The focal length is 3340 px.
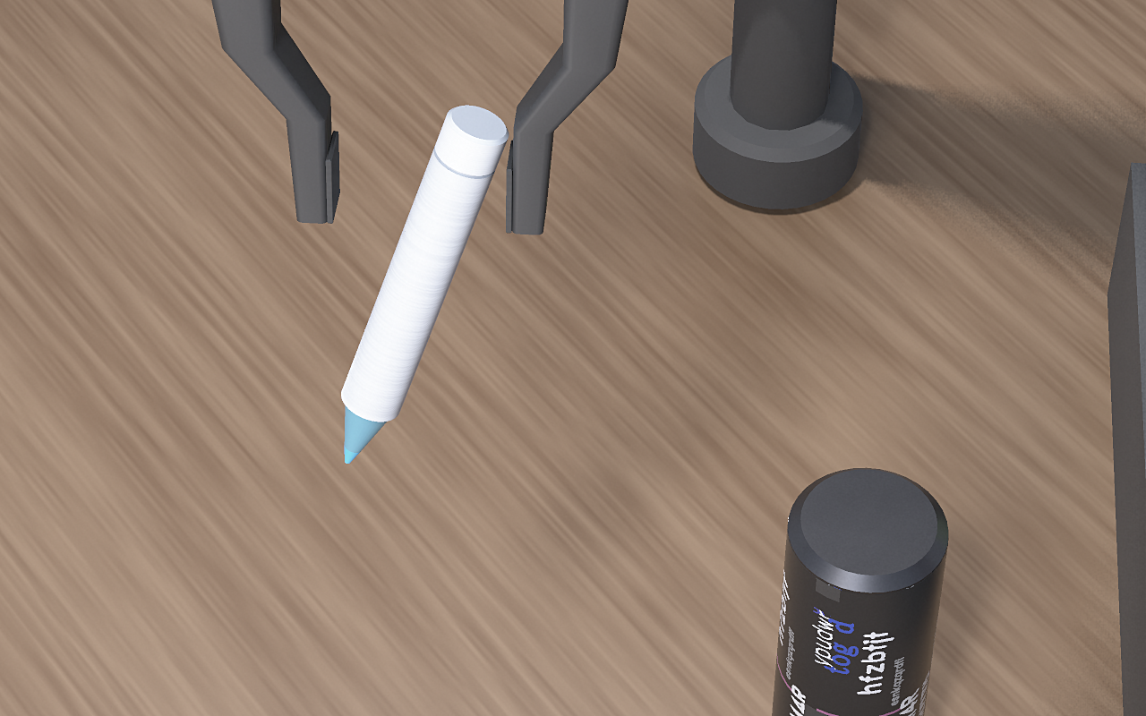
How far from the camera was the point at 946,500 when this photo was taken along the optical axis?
127.6cm

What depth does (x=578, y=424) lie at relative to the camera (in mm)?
1301

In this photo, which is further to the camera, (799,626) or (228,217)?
(228,217)

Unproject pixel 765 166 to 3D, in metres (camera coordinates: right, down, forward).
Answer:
(0.078, -0.078, 1.358)

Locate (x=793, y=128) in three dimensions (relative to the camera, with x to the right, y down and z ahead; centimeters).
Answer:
(9.0, -9.4, 136.2)

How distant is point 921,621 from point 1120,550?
0.170m

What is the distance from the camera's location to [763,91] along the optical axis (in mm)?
1348

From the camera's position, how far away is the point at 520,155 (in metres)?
0.828

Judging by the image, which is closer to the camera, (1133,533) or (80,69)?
(1133,533)

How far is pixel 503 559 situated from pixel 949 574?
0.168 meters

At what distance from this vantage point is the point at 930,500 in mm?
1103

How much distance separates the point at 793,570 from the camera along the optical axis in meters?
1.099

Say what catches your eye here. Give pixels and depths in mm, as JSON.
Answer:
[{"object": "marker", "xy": [421, 271], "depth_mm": 849}]

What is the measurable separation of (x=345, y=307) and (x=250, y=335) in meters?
0.040

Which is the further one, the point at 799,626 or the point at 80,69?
the point at 80,69

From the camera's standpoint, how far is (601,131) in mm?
1411

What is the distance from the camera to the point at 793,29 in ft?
4.331

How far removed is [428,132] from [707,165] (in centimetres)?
12.2
